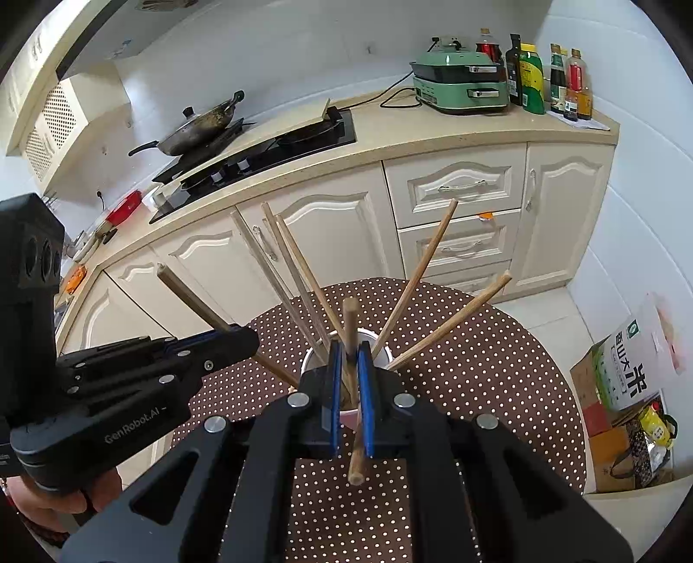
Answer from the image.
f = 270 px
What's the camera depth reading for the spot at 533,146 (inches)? 19.8 inches
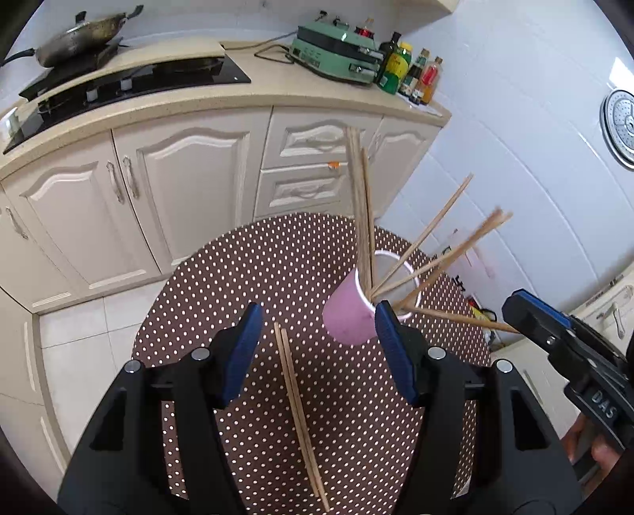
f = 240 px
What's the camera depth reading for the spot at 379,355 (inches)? 11.8 inches
